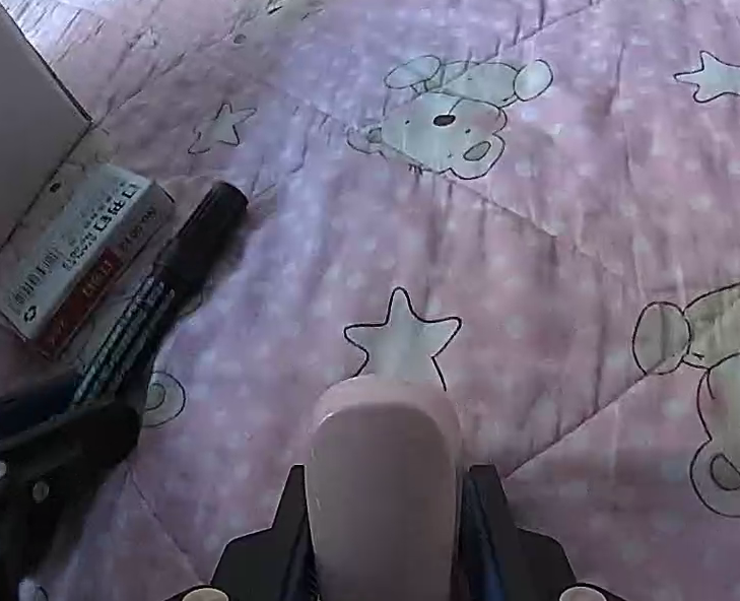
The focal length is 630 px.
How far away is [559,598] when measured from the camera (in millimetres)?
77

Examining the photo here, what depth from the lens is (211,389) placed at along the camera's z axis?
6.35 inches

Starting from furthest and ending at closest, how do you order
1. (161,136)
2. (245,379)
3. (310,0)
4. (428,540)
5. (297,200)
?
(310,0) → (161,136) → (297,200) → (245,379) → (428,540)

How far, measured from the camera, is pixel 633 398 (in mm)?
123

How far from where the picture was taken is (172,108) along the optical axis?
0.250 metres

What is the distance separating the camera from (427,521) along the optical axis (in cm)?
9.0

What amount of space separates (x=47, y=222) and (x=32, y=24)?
30.9cm

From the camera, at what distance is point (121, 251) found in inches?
7.76

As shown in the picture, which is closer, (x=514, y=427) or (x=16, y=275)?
(x=514, y=427)

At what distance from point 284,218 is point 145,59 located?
0.555ft

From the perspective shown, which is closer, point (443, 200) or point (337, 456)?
point (337, 456)

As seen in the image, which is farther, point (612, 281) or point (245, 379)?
point (245, 379)

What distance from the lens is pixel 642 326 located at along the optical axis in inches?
5.16

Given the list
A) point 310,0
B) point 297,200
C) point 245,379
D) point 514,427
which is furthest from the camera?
point 310,0

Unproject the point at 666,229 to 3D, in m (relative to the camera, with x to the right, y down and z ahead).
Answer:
(0.073, -0.018, 0.142)

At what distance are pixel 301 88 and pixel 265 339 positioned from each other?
10.7cm

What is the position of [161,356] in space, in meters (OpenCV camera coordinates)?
(-0.060, 0.016, 0.174)

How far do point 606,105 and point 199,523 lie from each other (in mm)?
161

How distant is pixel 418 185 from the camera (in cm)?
17.7

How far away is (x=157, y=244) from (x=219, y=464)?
8.8 cm

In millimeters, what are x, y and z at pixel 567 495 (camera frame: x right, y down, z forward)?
(40, 39, 117)

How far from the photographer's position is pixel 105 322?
0.628ft

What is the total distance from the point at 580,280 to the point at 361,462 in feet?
0.256
